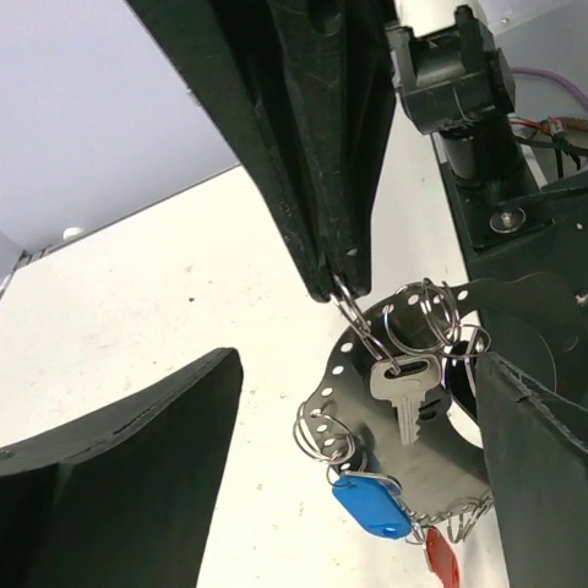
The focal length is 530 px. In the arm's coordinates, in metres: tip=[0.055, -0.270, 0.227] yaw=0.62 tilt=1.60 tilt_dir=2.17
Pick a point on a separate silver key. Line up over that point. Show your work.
Separate silver key: pixel (404, 388)
Going straight down, the gripper lands at: (405, 422)
Error right in the picture ≈ 0.004 m
Error up in the picture ≈ 0.006 m
Picture right, in the arm's axes = (cos(yaw), sin(yaw)) = (cos(0.62), sin(0.62)) = (0.814, 0.581)
Picture up, in the arm's axes = (-sin(yaw), cos(yaw)) = (-0.581, 0.814)
Move = error right * picture right + error up * picture up = 0.004 * (0.814, 0.581) + 0.006 * (-0.581, 0.814) = (0.000, 0.007) m
Goal = tip + move = (0.055, -0.270) + (0.000, 0.007) = (0.055, -0.263) m
Length of the move = sqrt(0.000^2 + 0.007^2) = 0.007 m
Lined up already (within 0.02 m)? 0.007 < 0.02, so yes
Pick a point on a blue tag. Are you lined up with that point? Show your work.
Blue tag: pixel (371, 496)
Going straight down, the gripper lands at: (405, 422)
Error right in the picture ≈ -0.027 m
Error up in the picture ≈ -0.009 m
Picture right, in the arm's axes = (cos(yaw), sin(yaw)) = (cos(0.62), sin(0.62)) = (0.814, 0.581)
Picture up, in the arm's axes = (-sin(yaw), cos(yaw)) = (-0.581, 0.814)
Move = error right * picture right + error up * picture up = -0.027 * (0.814, 0.581) + (-0.009) * (-0.581, 0.814) = (-0.017, -0.023) m
Goal = tip + move = (0.055, -0.270) + (-0.017, -0.023) = (0.038, -0.293) m
Length of the move = sqrt((-0.017)^2 + (-0.023)^2) = 0.029 m
Lined up (within 0.02 m)? 0.029 >= 0.02, so no
